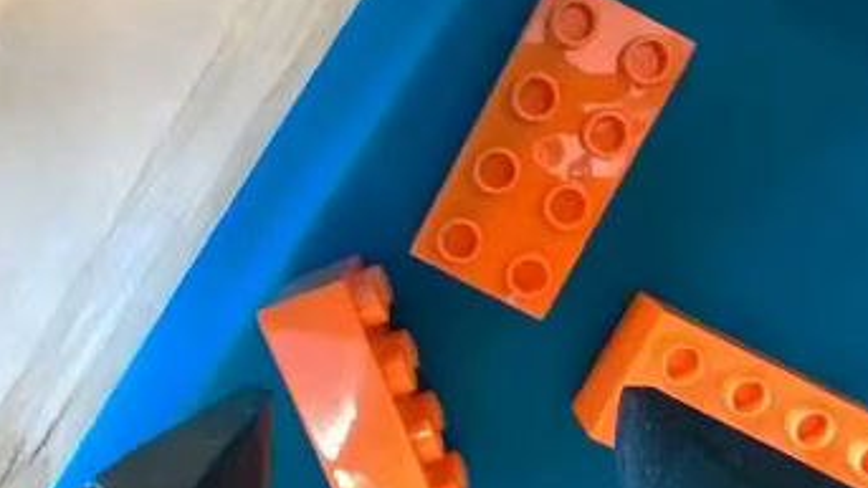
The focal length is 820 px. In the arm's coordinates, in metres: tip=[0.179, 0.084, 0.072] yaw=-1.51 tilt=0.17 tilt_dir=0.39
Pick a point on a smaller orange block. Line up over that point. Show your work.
Smaller orange block: at (347, 357)
Where the gripper would land: (449, 298)
Gap right in the image ~ -0.020 m
Gap up in the image ~ -0.007 m
Image right, in the arm's axes = (cos(yaw), sin(yaw)) = (cos(-1.51), sin(-1.51)) = (0.061, -0.998)
Image up, in the arm's axes = (-sin(yaw), cos(yaw)) = (0.998, 0.061)
Move = gap right * image right + gap up * image up = -0.020 * (0.061, -0.998) + (-0.007) * (0.998, 0.061) = (-0.008, 0.020) m
Goal = tip + move = (0.179, 0.084) + (-0.008, 0.020) = (0.171, 0.104) m
Length of the move = sqrt((-0.008)**2 + 0.020**2) = 0.022 m
Lined up before the move (within 0.02 m)? 0.022 >= 0.02, so no
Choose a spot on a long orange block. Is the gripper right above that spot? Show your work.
Long orange block: at (595, 64)
Where the gripper would land: (449, 298)
Gap right in the image ~ 0.028 m
Gap up in the image ~ 0.051 m
Image right, in the arm's axes = (cos(yaw), sin(yaw)) = (cos(-1.51), sin(-1.51)) = (0.061, -0.998)
Image up, in the arm's axes = (-sin(yaw), cos(yaw)) = (0.998, 0.061)
Move = gap right * image right + gap up * image up = 0.028 * (0.061, -0.998) + 0.051 * (0.998, 0.061) = (0.053, -0.025) m
Goal = tip + move = (0.179, 0.084) + (0.053, -0.025) = (0.232, 0.059) m
Length of the move = sqrt(0.053**2 + (-0.025)**2) = 0.059 m
Lined up (within 0.02 m)? 0.059 >= 0.02, so no
